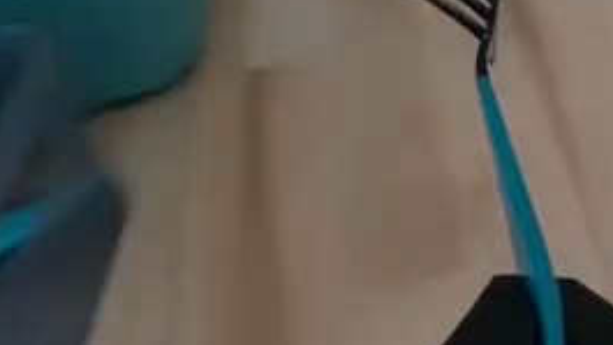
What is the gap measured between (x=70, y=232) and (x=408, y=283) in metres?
0.13

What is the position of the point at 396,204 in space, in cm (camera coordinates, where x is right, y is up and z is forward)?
(3.7, -1.3, 30.1)

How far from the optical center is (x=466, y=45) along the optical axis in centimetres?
35.3

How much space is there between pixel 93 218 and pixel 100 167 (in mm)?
24

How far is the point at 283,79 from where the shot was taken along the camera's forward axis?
381 mm

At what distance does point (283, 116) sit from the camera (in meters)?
0.36

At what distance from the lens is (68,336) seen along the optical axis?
0.30 meters

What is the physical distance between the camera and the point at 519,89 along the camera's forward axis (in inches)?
12.70

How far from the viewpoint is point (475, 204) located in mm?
287

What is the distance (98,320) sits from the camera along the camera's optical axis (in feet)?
1.04

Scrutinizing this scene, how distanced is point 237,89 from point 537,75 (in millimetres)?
150

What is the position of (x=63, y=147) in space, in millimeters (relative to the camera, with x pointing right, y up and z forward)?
(-89, 9, 313)

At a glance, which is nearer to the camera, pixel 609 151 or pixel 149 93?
pixel 609 151

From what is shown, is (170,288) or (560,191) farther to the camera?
(170,288)

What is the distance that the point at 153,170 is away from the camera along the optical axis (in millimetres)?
367

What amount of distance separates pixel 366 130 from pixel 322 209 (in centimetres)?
4.5

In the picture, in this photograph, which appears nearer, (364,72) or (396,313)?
(396,313)
